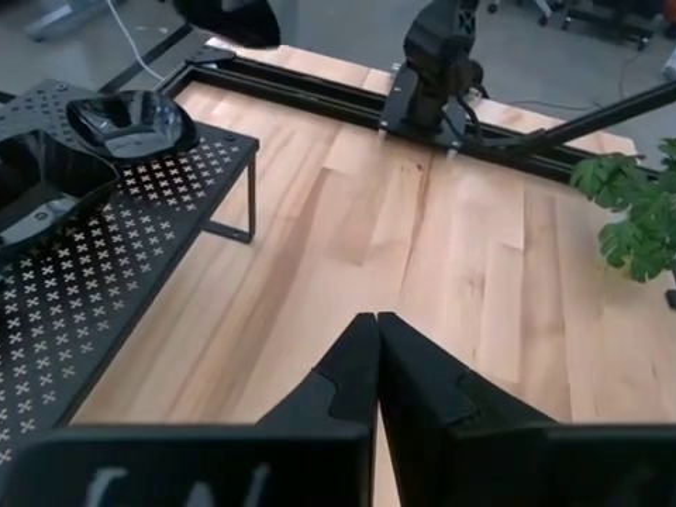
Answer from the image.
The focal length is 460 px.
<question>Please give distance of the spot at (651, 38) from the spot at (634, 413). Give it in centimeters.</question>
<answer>~417.8 cm</answer>
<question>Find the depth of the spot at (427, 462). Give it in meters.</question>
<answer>~0.067 m</answer>
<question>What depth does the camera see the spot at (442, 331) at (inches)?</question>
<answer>~18.5 in</answer>
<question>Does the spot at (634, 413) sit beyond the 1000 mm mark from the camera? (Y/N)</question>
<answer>N</answer>
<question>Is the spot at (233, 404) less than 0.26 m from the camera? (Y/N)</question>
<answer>N</answer>
